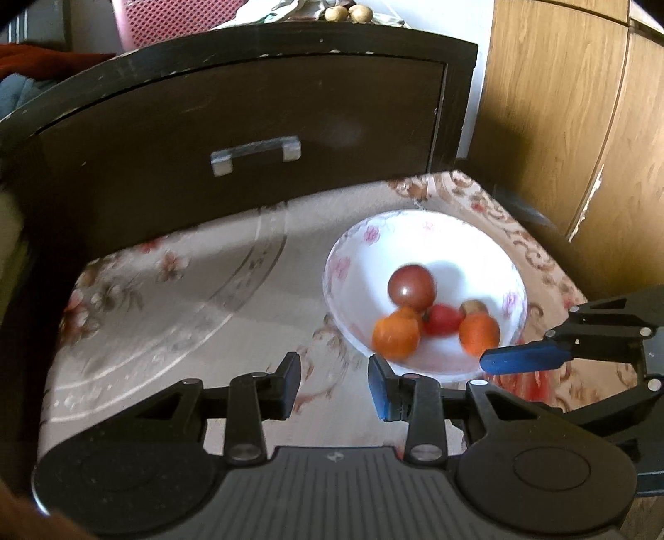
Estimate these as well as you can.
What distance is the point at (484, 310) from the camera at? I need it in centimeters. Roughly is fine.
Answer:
23 cm
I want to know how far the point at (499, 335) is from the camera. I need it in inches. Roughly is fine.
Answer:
8 in
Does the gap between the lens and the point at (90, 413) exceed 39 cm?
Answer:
no
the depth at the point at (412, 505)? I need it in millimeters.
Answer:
42 mm
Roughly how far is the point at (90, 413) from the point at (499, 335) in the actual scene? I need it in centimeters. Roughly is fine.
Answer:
35 cm
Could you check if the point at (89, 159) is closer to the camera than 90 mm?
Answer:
no
